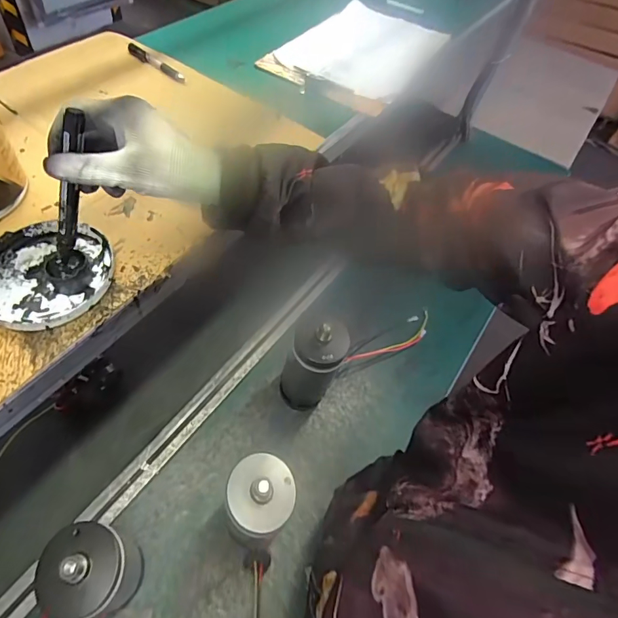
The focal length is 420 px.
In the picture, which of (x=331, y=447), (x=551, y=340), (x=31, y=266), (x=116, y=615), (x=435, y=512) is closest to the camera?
(x=551, y=340)

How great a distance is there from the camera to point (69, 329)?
1.157ft

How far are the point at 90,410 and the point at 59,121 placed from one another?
0.576 m

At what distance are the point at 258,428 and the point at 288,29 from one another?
0.791 m

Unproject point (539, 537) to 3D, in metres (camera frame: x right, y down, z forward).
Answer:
(0.125, 0.123, 0.279)

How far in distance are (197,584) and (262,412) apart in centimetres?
24.8

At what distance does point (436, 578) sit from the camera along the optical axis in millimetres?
289

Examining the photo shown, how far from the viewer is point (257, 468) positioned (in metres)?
0.514

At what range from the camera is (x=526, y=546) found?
277 millimetres

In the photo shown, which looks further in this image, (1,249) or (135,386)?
(135,386)

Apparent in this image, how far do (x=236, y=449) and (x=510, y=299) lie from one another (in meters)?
0.527

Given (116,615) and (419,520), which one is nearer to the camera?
(419,520)

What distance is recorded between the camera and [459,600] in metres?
0.270

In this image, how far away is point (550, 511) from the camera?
0.280 m

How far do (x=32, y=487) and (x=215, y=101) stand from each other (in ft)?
2.184

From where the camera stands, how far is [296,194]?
1.113ft

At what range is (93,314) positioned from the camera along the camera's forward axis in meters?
0.361

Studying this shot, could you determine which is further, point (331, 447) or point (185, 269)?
point (331, 447)

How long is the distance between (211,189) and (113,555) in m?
0.404

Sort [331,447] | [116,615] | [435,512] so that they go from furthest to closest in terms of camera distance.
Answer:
[331,447] > [116,615] > [435,512]

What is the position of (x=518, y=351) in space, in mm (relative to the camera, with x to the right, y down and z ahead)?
(135, 24, 304)

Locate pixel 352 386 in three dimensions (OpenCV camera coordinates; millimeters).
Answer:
(72, 133, 821)

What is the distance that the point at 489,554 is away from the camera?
11.12 inches
